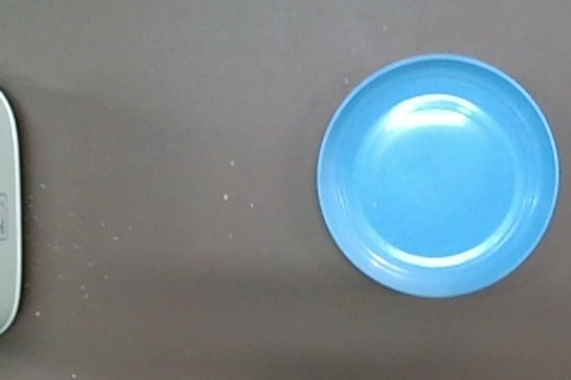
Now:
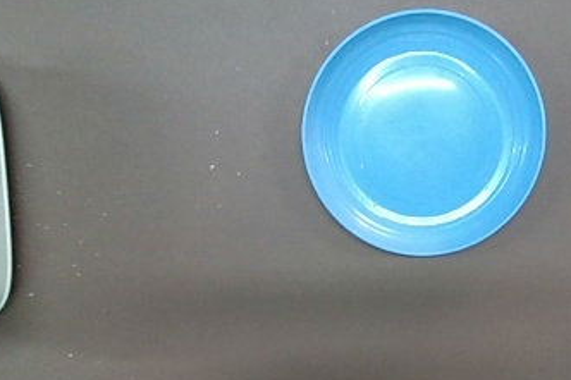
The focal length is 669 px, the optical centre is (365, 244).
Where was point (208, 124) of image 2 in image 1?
[224, 155]
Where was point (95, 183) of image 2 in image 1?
[108, 206]
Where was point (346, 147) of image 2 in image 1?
[360, 184]
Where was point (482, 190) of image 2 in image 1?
[493, 232]
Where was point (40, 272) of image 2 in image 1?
[48, 292]
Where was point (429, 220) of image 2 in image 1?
[440, 262]
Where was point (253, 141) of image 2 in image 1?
[268, 174]
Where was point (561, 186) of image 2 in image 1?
[570, 234]
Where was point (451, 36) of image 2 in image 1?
[470, 82]
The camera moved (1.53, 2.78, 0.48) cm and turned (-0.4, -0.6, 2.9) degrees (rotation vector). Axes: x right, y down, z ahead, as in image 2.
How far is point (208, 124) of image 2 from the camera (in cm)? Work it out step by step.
In image 1: (224, 155)
Lens distortion: small
Corrected for the turn = (224, 155) rotated by (0.4, 0.6, -2.9) degrees = (227, 158)
Disparity in y = 158 − 124 = 34 px
Pixels from centre = 158 − 244 = -86 px
Depth = (focal length × move down − pixels from centre × move ahead) / disparity = (669 × 2.78 − (-86) × 0.48) / 34 = (1859.82 − (-41.28)) / 34 = 1901.1 / 34 = 55.9 cm
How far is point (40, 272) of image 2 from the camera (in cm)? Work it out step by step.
In image 1: (48, 292)
Lens distortion: small
Corrected for the turn = (48, 292) rotated by (0.4, 0.6, -2.9) degrees = (59, 303)
Disparity in y = 303 − 272 = 31 px
Pixels from centre = 303 − 244 = 59 px
Depth = (focal length × move down − pixels from centre × move ahead) / disparity = (669 × 2.78 − 59 × 0.48) / 31 = (1859.82 − 28.32) / 31 = 1831.5 / 31 = 59.1 cm
